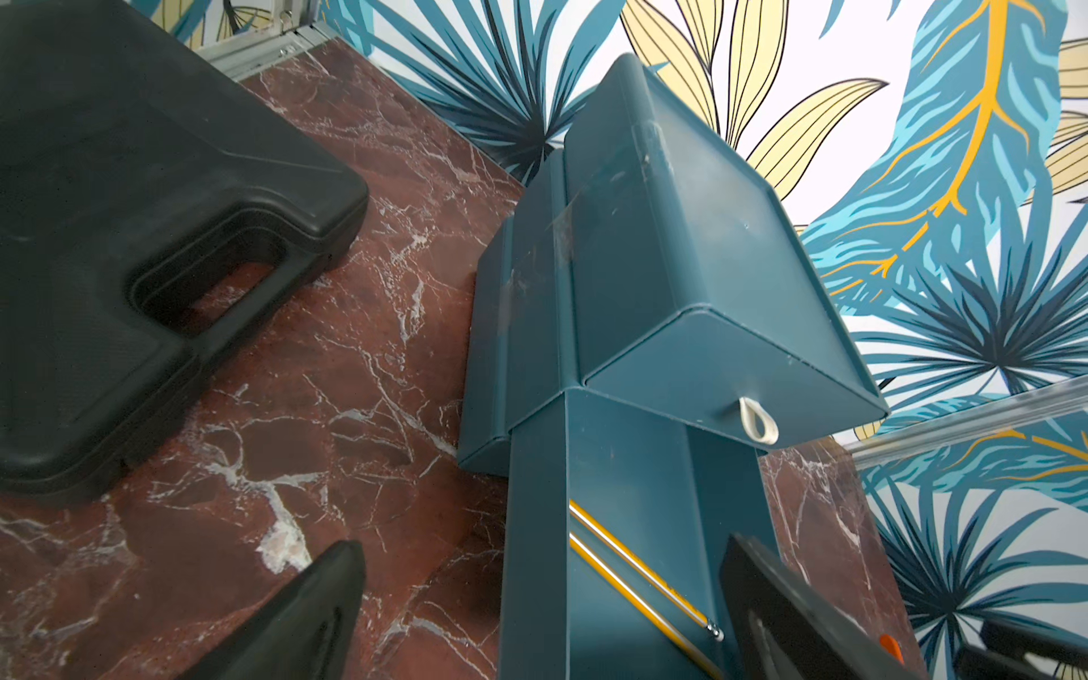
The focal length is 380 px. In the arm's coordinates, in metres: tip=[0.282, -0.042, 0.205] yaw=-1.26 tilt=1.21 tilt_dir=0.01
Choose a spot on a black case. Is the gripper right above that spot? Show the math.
Black case: at (160, 182)
Spot straight below the gripper: (340, 602)
Gap right in the picture ≈ -0.157 m
Gap up in the picture ≈ 0.169 m
Picture right, in the arm's axes = (cos(yaw), sin(yaw)) = (cos(-1.26), sin(-1.26)) = (0.306, -0.952)
Picture up, in the arm's axes = (-sin(yaw), cos(yaw)) = (0.952, 0.306)
Move = gap right × picture right + gap up × picture up = -0.157 × (0.306, -0.952) + 0.169 × (0.952, 0.306) = (0.113, 0.201) m
Target = tip + move = (0.282, -0.042) + (0.113, 0.201) = (0.395, 0.159) m
Length of the move = √(0.113² + 0.201²) = 0.231 m
Lined up (within 0.02 m)? 0.231 ≥ 0.02, so no
